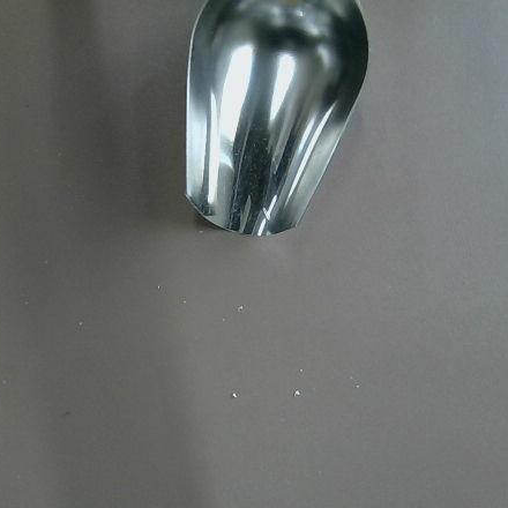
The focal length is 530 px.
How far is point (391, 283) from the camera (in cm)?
33.4
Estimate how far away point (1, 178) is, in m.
0.335
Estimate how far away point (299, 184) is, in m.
0.321
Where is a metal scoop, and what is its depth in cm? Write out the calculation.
Location: (278, 66)
Opposite edges: (187, 116), (347, 118)
Size in the image = √((347 − 187)² + (118 − 116)²) = 160 px
Physical size ≈ 9.3 cm
Depth = focal length × physical size ÷ size in the image = 530 × 9.3 ÷ 160 = 30.8 cm
